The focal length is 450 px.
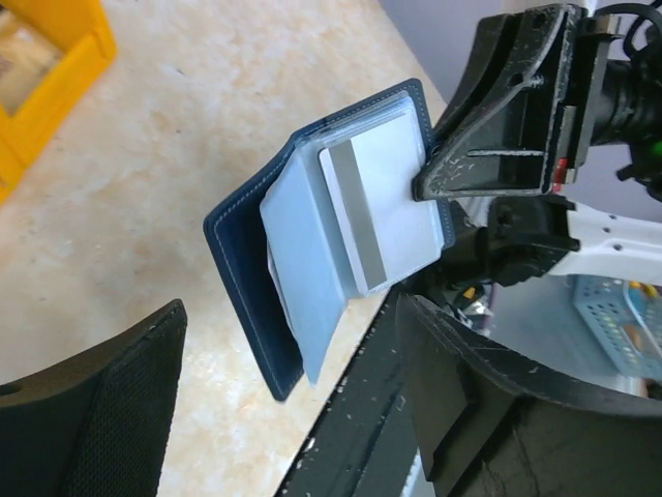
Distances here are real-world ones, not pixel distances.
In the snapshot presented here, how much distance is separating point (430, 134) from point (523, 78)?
5.6 cm

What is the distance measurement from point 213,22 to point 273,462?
40.5 cm

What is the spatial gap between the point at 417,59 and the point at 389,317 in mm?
406

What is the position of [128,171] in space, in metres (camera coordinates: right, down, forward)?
(-0.156, -0.059, 0.333)

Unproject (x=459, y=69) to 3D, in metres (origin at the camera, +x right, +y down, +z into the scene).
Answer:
(0.200, -0.279, 0.712)

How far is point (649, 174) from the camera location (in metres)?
0.331

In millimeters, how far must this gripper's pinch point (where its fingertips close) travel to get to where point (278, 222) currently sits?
46

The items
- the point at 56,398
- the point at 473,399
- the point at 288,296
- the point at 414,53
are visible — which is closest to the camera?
the point at 56,398

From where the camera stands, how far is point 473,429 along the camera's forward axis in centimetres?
9.3

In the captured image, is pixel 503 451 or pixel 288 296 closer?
pixel 503 451

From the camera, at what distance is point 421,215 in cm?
25.5

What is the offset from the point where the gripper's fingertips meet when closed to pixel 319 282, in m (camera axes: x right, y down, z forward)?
(0.005, -0.003, 0.071)

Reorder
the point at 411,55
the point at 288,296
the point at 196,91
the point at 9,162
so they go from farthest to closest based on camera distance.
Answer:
1. the point at 411,55
2. the point at 196,91
3. the point at 9,162
4. the point at 288,296

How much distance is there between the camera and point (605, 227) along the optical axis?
46.2 cm

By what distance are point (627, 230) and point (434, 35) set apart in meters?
0.405

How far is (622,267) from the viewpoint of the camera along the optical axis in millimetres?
462

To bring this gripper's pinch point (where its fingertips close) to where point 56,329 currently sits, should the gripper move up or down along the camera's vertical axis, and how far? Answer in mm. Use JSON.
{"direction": "down", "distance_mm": 33}

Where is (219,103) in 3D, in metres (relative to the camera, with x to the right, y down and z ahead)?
(-0.104, -0.135, 0.408)

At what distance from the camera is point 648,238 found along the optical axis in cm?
45.9

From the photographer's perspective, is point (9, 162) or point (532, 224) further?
point (532, 224)

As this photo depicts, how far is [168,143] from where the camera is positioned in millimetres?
362

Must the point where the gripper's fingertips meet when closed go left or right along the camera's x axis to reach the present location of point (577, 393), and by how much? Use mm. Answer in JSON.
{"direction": "right", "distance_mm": 49}

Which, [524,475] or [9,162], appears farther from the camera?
[9,162]

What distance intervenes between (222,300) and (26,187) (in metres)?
0.162

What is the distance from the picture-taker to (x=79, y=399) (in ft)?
0.227

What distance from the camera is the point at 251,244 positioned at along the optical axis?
0.592 ft

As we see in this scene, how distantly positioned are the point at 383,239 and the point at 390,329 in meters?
0.252
